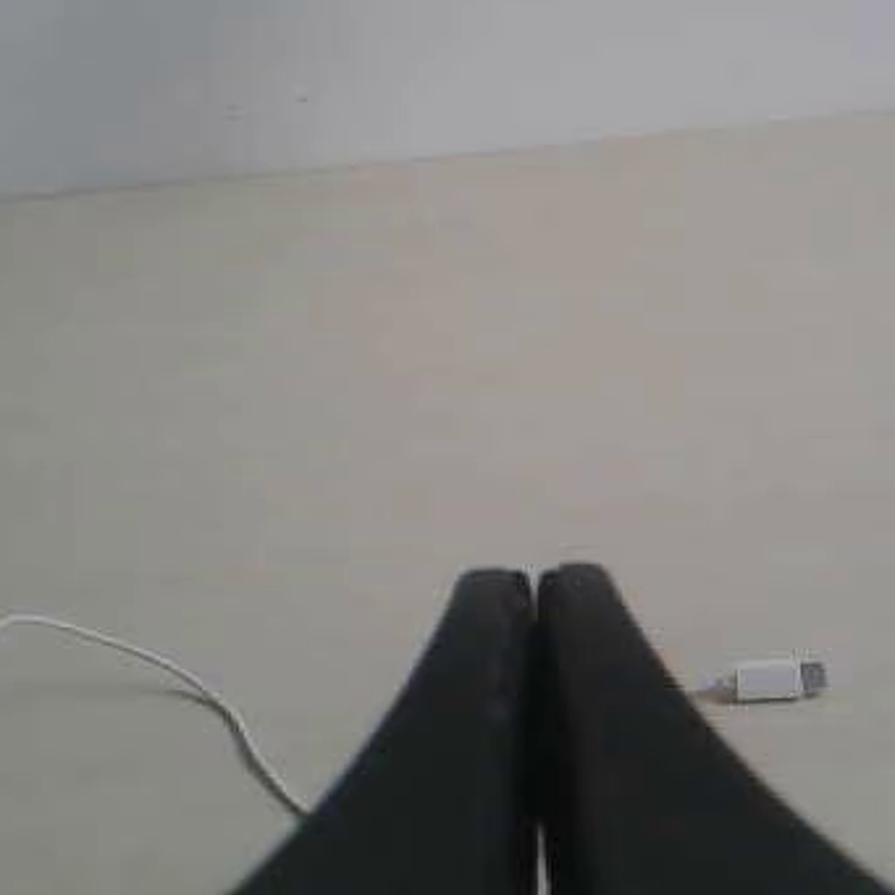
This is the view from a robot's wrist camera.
Input: Tool tip moves 400 millimeters along its heading. Still short of the plug at (778, 678) afterwards? Format: JSON
Output: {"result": false}
Input: Whether the plug at (778, 678) is to the gripper's right. Format: JSON
Output: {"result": true}
Input: In the wrist camera's image, what's the vertical gap between the plug at (778, 678) and the gripper's pointing direction (millimeters)? Format: JSON Count up as positive.
Output: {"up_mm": -151}
